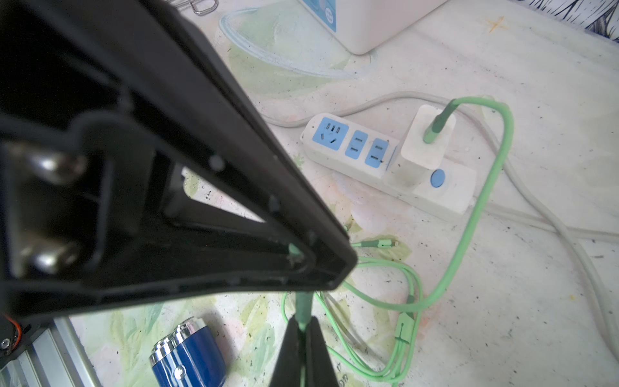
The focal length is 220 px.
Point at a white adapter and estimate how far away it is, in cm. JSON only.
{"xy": [407, 168], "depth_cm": 18.6}
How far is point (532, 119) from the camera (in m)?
0.266
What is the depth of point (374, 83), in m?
0.302
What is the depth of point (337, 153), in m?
0.246
